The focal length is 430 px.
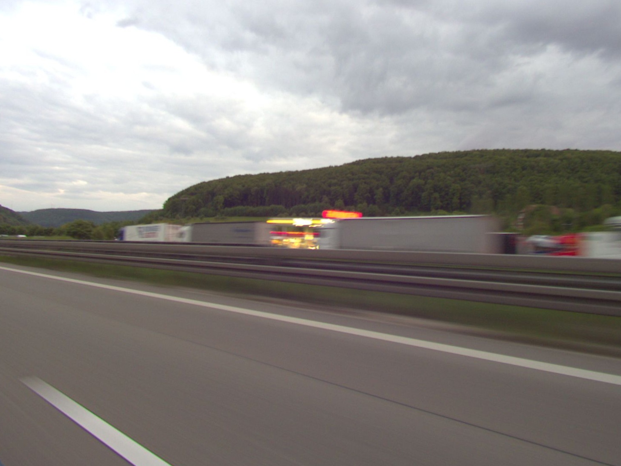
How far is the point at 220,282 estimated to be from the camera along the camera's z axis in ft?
38.0

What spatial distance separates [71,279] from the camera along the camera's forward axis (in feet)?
45.1

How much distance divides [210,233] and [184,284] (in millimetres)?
42857

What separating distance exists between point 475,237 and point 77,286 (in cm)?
2714

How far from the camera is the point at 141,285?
39.1 feet

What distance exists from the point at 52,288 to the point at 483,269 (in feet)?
35.9

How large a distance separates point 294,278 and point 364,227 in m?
29.6

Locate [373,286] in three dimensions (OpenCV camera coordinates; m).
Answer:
(1.15, 0.94, 7.74)

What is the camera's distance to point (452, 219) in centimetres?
3281

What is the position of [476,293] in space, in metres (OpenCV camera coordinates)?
(2.54, 0.90, 6.57)

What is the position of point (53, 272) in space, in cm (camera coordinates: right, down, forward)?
(-997, 146, 1636)

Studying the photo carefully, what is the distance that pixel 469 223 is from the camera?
31898 millimetres

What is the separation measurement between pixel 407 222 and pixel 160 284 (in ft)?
87.4

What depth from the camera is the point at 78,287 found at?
38.1ft

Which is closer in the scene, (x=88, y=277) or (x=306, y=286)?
(x=306, y=286)

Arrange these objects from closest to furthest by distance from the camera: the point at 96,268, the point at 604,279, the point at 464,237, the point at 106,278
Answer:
1. the point at 604,279
2. the point at 106,278
3. the point at 96,268
4. the point at 464,237

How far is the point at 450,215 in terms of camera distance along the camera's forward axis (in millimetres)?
32986

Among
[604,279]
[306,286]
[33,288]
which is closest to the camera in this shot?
[604,279]

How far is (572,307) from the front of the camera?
5.78 metres

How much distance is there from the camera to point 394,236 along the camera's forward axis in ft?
119

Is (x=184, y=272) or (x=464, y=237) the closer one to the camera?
(x=184, y=272)

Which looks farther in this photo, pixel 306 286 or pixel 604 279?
pixel 306 286

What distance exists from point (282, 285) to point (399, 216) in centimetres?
2638
